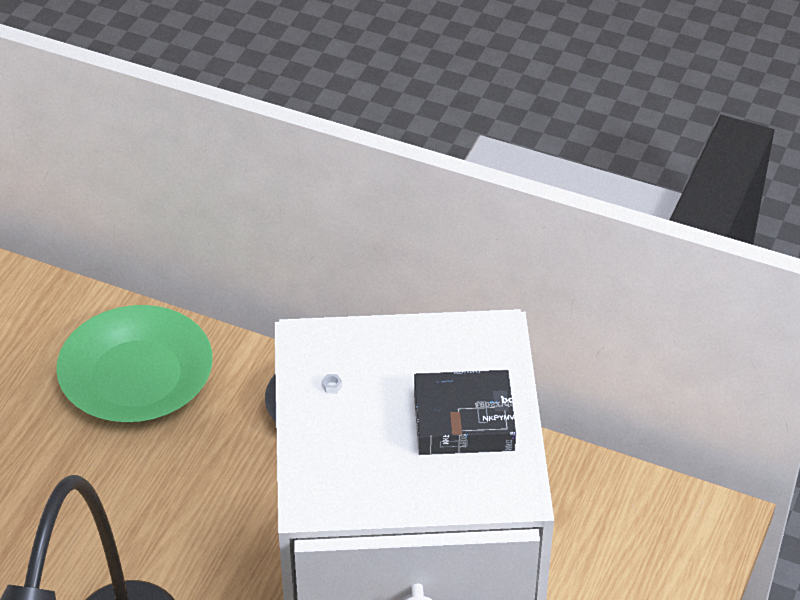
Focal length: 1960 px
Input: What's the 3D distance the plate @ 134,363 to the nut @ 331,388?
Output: About 61 cm.
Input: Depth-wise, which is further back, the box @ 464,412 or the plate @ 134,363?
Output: The plate.
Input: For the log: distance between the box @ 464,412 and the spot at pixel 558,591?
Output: About 46 cm.
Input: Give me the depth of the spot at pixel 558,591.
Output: About 207 cm.
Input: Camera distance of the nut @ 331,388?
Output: About 173 cm.
